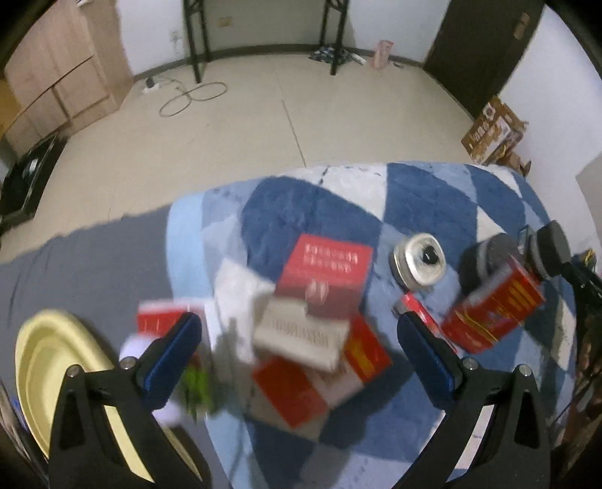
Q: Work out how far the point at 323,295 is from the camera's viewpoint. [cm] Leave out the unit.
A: 14.2
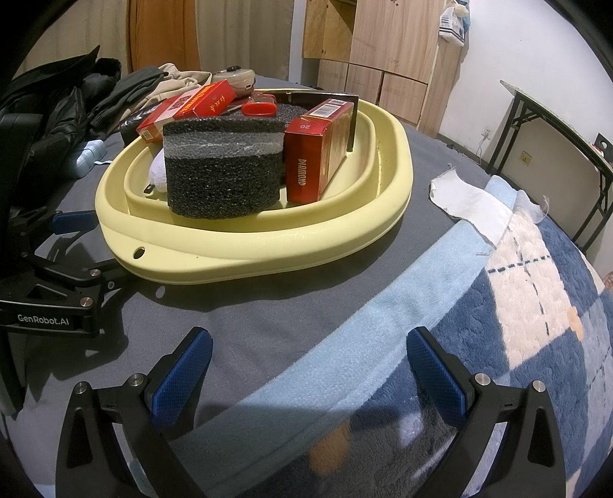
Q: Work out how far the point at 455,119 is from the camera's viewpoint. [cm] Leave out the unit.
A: 134.4
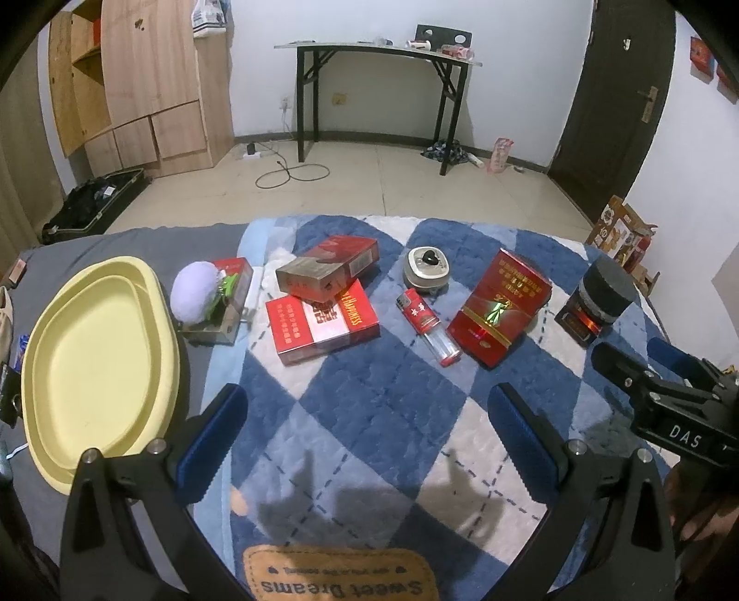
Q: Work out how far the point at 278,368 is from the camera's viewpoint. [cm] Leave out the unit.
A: 23.2
